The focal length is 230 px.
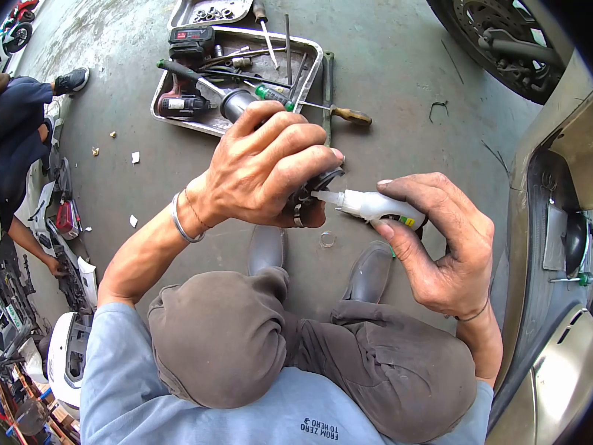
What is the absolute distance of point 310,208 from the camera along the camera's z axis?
0.183 metres

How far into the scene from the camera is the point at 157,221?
22.1 cm

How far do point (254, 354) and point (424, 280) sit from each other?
0.424 ft

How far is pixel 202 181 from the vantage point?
8.18 inches

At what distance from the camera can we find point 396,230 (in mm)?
154

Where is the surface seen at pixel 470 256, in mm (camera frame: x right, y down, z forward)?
(110, 20, 110)

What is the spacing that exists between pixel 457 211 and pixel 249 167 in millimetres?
140

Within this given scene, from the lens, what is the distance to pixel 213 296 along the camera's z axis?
154 millimetres

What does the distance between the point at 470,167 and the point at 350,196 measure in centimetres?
54.0

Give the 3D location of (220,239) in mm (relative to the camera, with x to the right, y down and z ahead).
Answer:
(-201, 43, 580)

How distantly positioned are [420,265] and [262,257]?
40.9cm

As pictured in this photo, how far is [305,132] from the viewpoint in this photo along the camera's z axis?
134 millimetres

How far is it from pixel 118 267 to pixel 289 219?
23.2 centimetres

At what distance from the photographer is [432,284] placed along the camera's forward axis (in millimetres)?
134

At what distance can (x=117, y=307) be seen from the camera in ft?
0.673

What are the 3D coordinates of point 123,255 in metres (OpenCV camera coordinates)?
(-0.221, 0.041, 0.228)

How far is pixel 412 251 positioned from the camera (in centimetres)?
14.7
